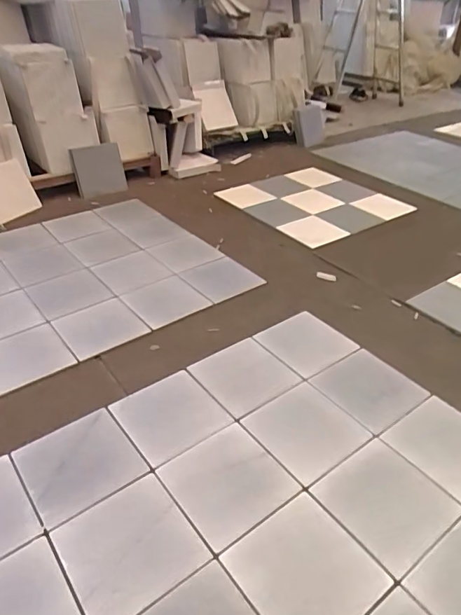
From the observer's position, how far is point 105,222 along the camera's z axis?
8.848 ft

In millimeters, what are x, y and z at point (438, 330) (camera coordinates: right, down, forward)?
(911, 99, 2047)

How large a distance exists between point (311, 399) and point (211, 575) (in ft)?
2.258

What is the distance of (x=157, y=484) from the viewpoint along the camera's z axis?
135.7cm

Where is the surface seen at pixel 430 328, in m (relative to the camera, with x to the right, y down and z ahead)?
(0.885, 0.091, 2.074)

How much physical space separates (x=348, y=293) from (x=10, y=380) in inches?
59.97

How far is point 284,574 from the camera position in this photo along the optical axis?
1140 millimetres

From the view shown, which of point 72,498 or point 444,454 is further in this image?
point 444,454

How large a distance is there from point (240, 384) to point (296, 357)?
27.4 cm

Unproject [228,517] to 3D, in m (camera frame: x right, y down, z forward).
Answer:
(-0.005, 0.572, 1.273)

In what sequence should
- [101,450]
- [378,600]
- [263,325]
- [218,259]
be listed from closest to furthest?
[378,600] → [101,450] → [263,325] → [218,259]

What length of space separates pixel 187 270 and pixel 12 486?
4.363 ft

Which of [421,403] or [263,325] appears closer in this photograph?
[421,403]

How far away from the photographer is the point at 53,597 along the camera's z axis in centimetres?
111.3

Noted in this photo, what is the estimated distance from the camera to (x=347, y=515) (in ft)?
4.218

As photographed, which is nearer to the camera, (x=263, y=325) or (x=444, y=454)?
(x=444, y=454)

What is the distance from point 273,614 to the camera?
3.516 ft

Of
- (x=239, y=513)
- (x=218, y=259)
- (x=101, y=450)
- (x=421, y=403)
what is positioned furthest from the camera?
(x=218, y=259)

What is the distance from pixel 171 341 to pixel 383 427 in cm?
86.0

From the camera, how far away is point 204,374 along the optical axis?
5.679 feet

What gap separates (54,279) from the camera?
2324 mm

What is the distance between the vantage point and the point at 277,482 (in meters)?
1.367

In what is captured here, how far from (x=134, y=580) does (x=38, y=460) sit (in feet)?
1.601
